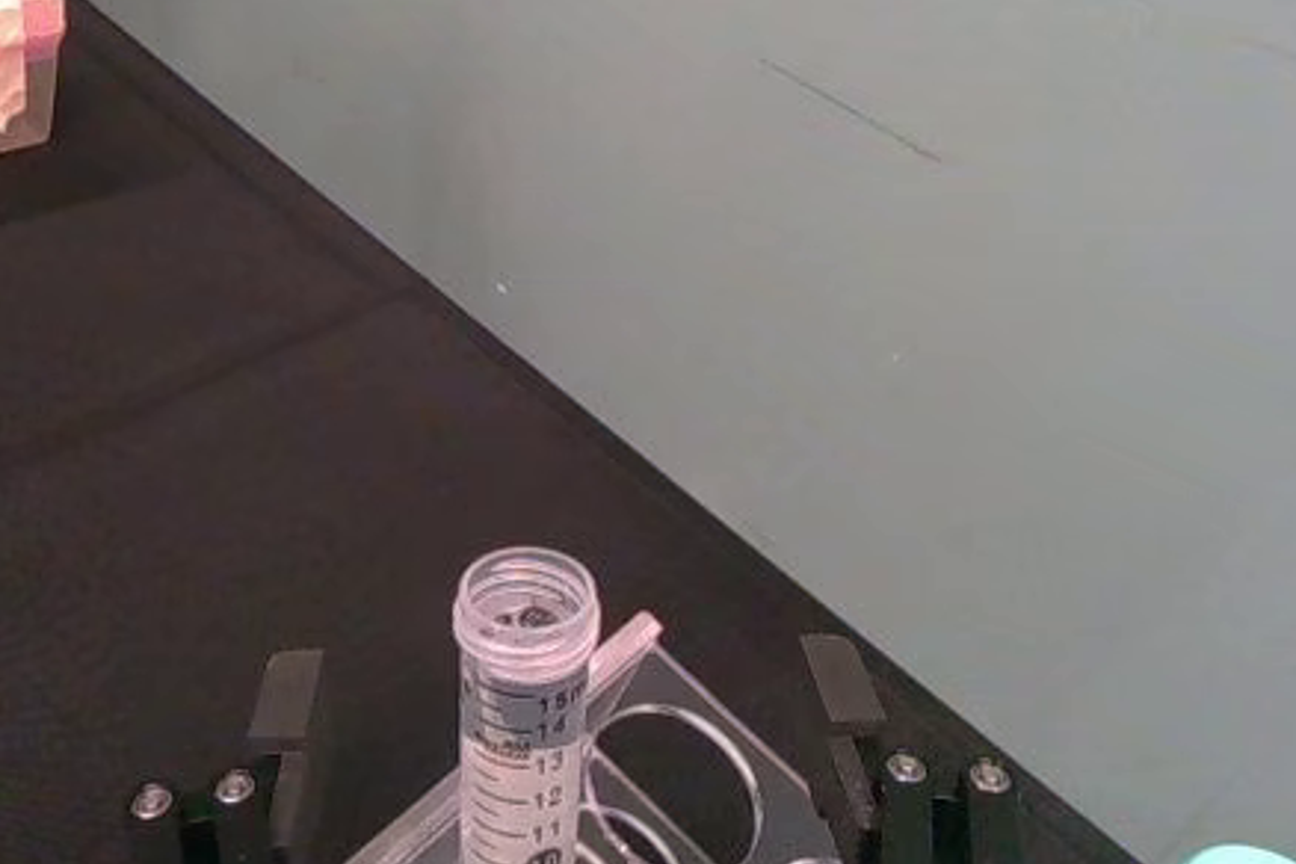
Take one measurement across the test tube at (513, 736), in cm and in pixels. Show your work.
Physical span ≈ 1.7 cm
Endpoints: (460, 736), (587, 736)
Span in pixels = 587 − 460 = 127 px
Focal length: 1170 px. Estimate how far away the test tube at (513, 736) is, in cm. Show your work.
Distance from the camera = focal length × physical span / span in pixels = 1170 × 1.7 / 127 = 15.7 cm
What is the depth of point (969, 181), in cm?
63.6
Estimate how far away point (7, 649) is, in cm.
25.1
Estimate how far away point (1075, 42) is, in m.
0.578
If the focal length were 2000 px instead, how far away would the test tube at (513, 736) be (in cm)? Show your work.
Distance from the camera = focal length × physical span / span in pixels = 2000 × 1.7 / 127 = 26.8 cm
